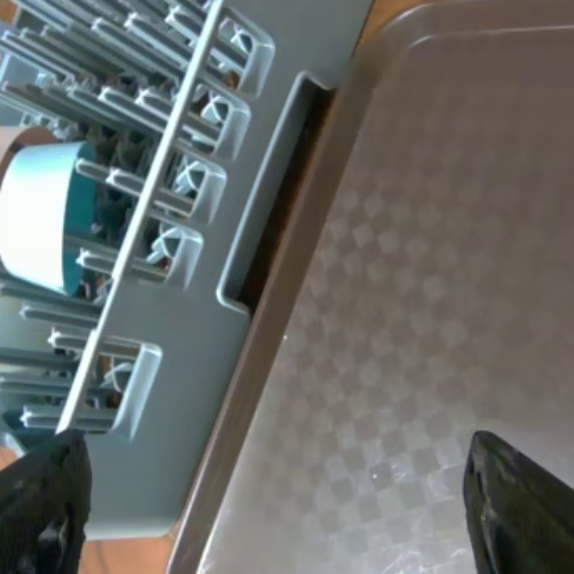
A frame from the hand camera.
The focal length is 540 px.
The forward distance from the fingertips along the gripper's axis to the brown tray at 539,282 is 14.6 centimeters.
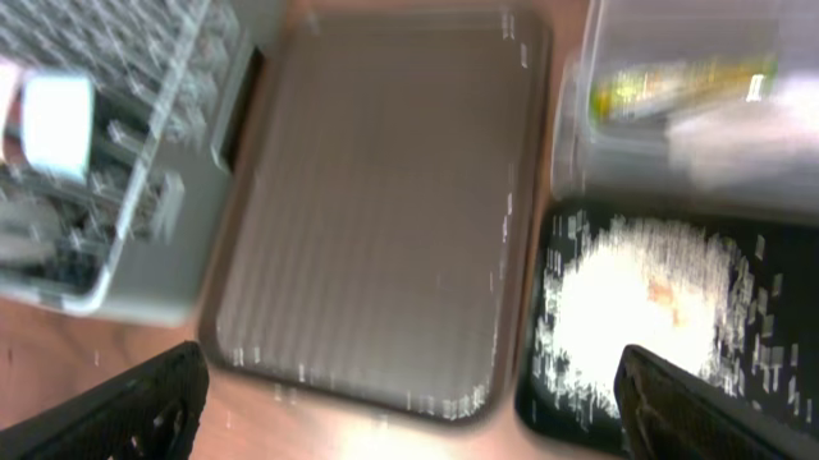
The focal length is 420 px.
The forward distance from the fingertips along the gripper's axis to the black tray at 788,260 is 19.8 centimeters.
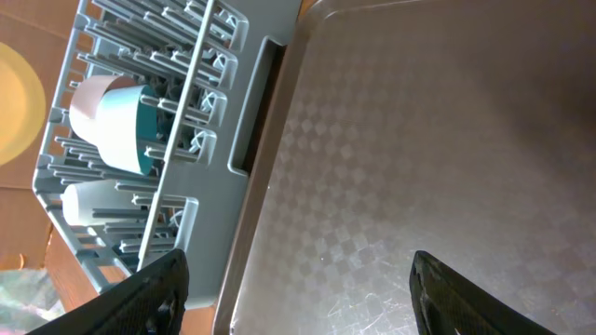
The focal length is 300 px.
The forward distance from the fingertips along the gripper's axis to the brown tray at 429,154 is 14.0 centimeters.
